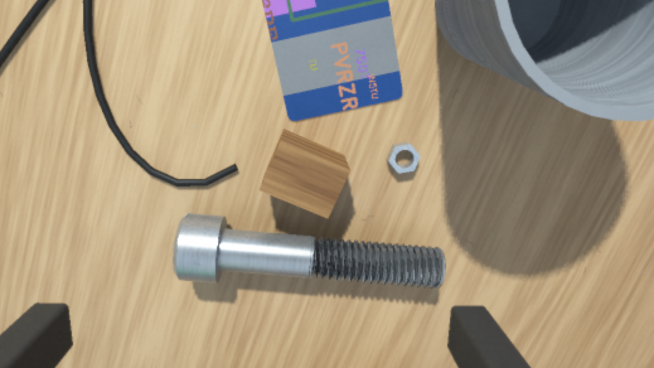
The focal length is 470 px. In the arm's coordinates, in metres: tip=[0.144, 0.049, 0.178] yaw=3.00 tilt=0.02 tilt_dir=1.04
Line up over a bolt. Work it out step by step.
Bolt: pixel (298, 256)
Going straight down, the gripper lands at: (279, 206)
Error right in the image ≈ 0.009 m
Error up in the image ≈ -0.015 m
Image right, in the arm's axes = (cos(yaw), sin(yaw)) = (cos(3.00), sin(3.00)) = (-0.990, 0.141)
Image up, in the arm's axes = (-sin(yaw), cos(yaw)) = (-0.141, -0.990)
Move = error right · image right + error up · image up = 0.009 · (-0.990, 0.141) + (-0.015) · (-0.141, -0.990) = (-0.007, 0.016) m
Goal = tip + move = (0.144, 0.049) + (-0.007, 0.016) = (0.137, 0.065) m
Distance to move = √((-0.007)² + 0.016²) = 0.017 m
Lined up to begin with (within 0.02 m)? 0.017 < 0.02, so yes
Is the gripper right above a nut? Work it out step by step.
Nut: pixel (407, 165)
Going straight down, the gripper lands at: (279, 206)
Error right in the image ≈ 0.061 m
Error up in the image ≈ 0.022 m
Image right, in the arm's axes = (cos(yaw), sin(yaw)) = (cos(3.00), sin(3.00)) = (-0.990, 0.141)
Image up, in the arm's axes = (-sin(yaw), cos(yaw)) = (-0.141, -0.990)
Move = error right · image right + error up · image up = 0.061 · (-0.990, 0.141) + 0.022 · (-0.141, -0.990) = (-0.063, -0.013) m
Goal = tip + move = (0.144, 0.049) + (-0.063, -0.013) = (0.081, 0.036) m
Distance to move = √((-0.063)² + (-0.013)²) = 0.064 m
Lined up (within 0.02 m)? 0.064 ≥ 0.02, so no
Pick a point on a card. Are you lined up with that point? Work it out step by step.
Card: pixel (327, 6)
Going straight down, the gripper lands at: (279, 206)
Error right in the image ≈ 0.021 m
Error up in the image ≈ 0.092 m
Image right, in the arm's axes = (cos(yaw), sin(yaw)) = (cos(3.00), sin(3.00)) = (-0.990, 0.141)
Image up, in the arm's axes = (-sin(yaw), cos(yaw)) = (-0.141, -0.990)
Move = error right · image right + error up · image up = 0.021 · (-0.990, 0.141) + 0.092 · (-0.141, -0.990) = (-0.034, -0.088) m
Goal = tip + move = (0.144, 0.049) + (-0.034, -0.088) = (0.110, -0.039) m
Distance to move = √((-0.034)² + (-0.088)²) = 0.094 m
Lined up (within 0.02 m)? 0.094 ≥ 0.02, so no
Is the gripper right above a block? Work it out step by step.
Block: pixel (305, 174)
Going straight down, the gripper lands at: (279, 206)
Error right in the image ≈ 0.013 m
Error up in the image ≈ 0.024 m
Image right, in the arm's axes = (cos(yaw), sin(yaw)) = (cos(3.00), sin(3.00)) = (-0.990, 0.141)
Image up, in the arm's axes = (-sin(yaw), cos(yaw)) = (-0.141, -0.990)
Move = error right · image right + error up · image up = 0.013 · (-0.990, 0.141) + 0.024 · (-0.141, -0.990) = (-0.016, -0.022) m
Goal = tip + move = (0.144, 0.049) + (-0.016, -0.022) = (0.128, 0.027) m
Distance to move = √((-0.016)² + (-0.022)²) = 0.027 m
Lined up (within 0.02 m)? 0.027 ≥ 0.02, so no
